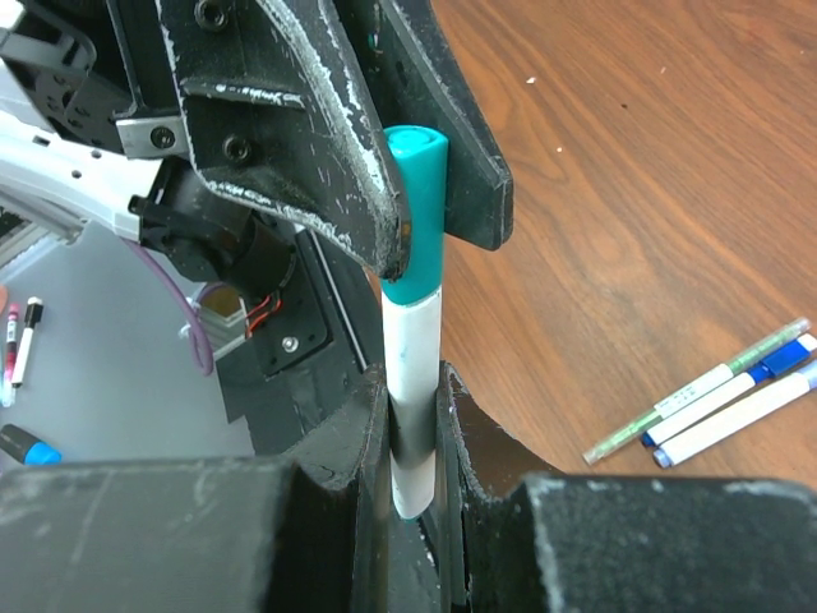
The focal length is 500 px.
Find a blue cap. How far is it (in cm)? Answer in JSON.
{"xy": [41, 454], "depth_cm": 49.2}
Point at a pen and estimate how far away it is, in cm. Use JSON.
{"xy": [665, 459], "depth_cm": 29.5}
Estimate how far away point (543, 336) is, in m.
0.36
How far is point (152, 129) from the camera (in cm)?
13.0
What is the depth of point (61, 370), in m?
0.55
